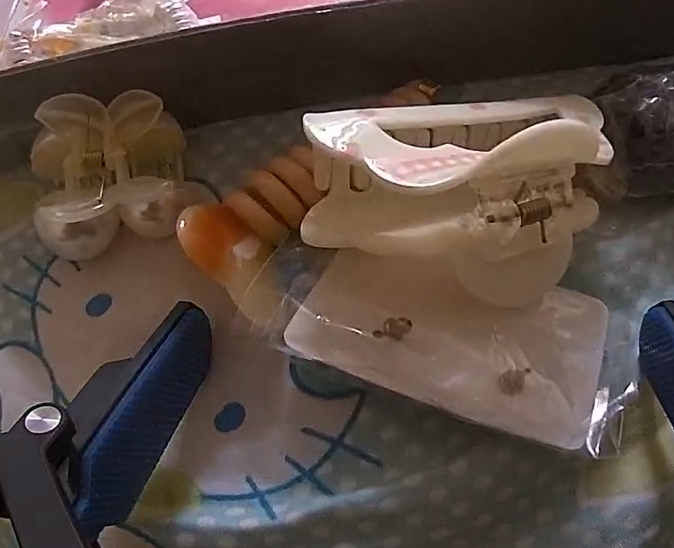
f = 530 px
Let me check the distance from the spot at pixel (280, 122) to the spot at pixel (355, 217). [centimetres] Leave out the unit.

5.0

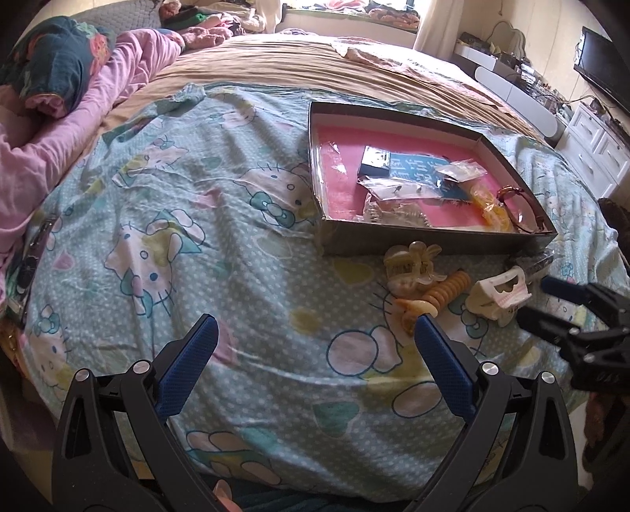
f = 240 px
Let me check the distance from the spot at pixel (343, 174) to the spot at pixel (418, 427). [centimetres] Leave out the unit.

24.1

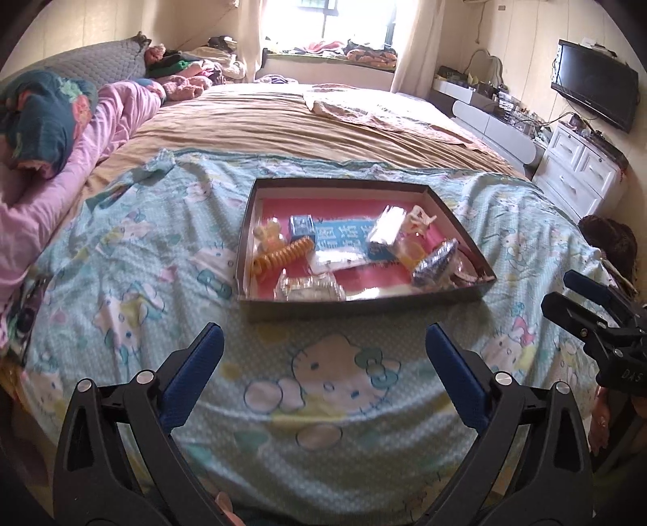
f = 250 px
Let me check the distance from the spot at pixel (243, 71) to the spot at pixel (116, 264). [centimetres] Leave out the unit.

229.5

